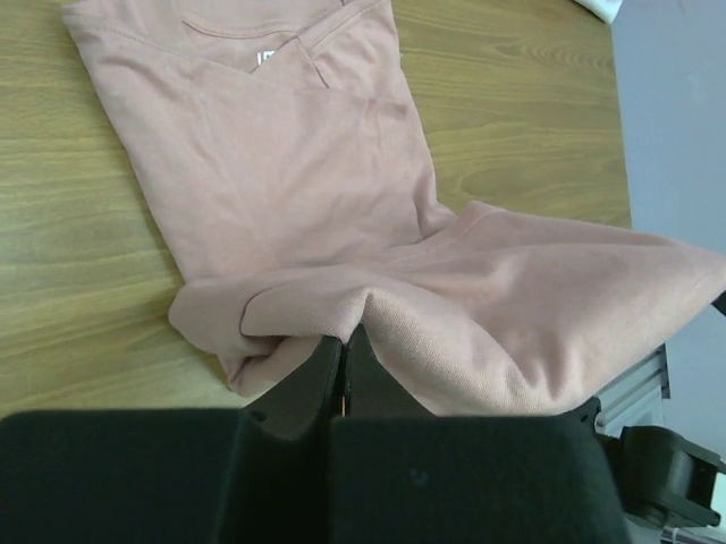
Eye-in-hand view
The spot at column 531, row 269 sits 210 mm from the camera.
The cloth at column 340, row 193 sits 332 mm from the camera.
The estimated depth of the spot at column 447, row 407 from the camera is 164 mm.
Between the spot at column 469, row 194 and the spot at column 68, row 281, the one closer to the camera is the spot at column 68, row 281.
The spot at column 89, row 296 is at a depth of 246 mm.
